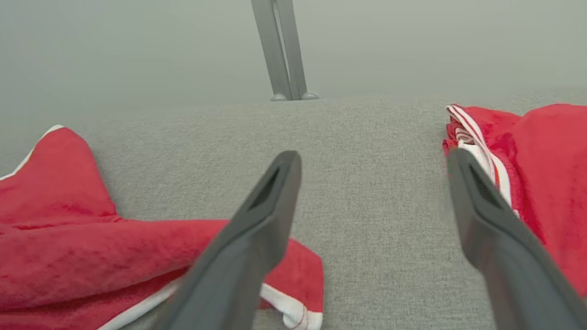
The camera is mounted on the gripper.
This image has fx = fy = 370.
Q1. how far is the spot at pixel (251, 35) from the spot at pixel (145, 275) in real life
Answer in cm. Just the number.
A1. 60.2

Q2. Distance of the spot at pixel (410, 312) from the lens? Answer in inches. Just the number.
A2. 8.8

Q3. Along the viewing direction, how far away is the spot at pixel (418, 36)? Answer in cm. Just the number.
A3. 67.6

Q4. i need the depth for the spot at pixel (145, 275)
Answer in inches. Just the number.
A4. 9.7

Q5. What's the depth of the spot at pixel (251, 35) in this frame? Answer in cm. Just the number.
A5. 75.0

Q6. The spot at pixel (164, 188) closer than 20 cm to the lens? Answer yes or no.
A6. No

